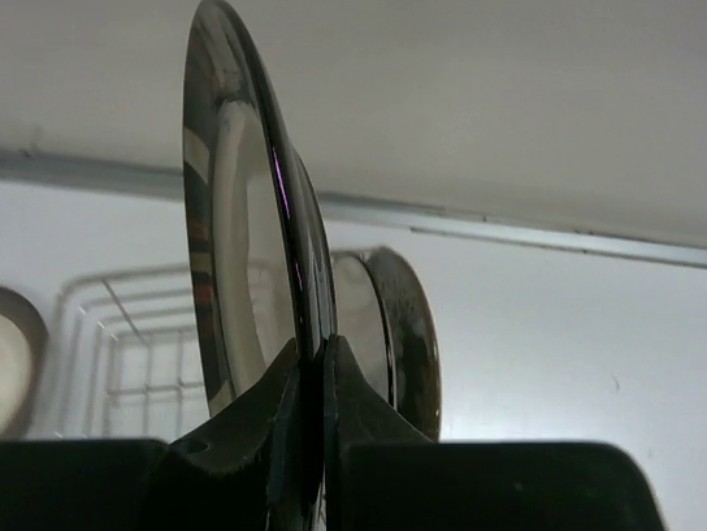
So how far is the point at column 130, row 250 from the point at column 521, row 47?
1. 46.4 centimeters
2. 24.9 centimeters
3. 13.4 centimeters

1

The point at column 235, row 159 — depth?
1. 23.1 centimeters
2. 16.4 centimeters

1

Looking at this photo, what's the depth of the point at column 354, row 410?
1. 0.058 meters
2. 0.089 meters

2

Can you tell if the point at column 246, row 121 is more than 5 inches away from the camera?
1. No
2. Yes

2

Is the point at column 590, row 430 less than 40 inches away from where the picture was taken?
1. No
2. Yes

2

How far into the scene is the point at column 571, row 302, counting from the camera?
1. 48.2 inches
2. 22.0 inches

2

